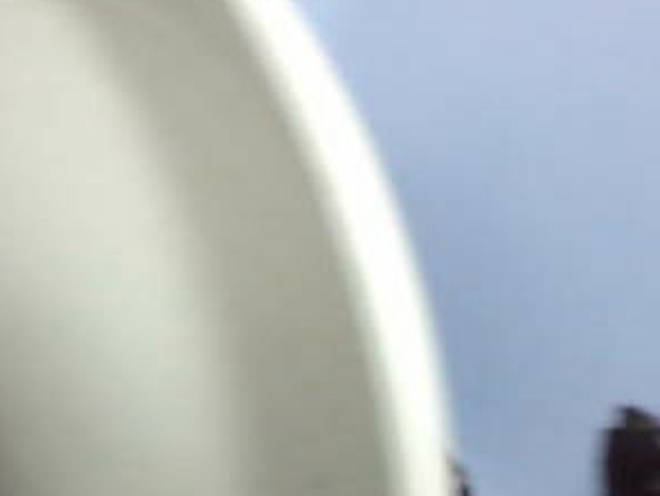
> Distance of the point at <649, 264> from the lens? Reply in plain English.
About 235 mm from the camera.
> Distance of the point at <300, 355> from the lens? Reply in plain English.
About 138 mm from the camera.
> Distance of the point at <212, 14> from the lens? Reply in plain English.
About 142 mm from the camera.
